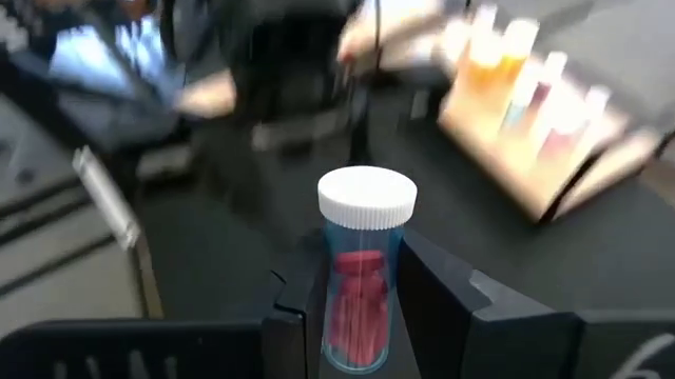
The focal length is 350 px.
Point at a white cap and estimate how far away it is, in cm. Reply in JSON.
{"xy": [366, 194], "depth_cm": 8.9}
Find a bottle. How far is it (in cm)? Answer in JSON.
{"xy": [521, 31], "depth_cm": 53.5}
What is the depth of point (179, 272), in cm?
50.5
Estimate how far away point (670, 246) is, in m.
0.438
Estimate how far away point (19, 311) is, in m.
0.504
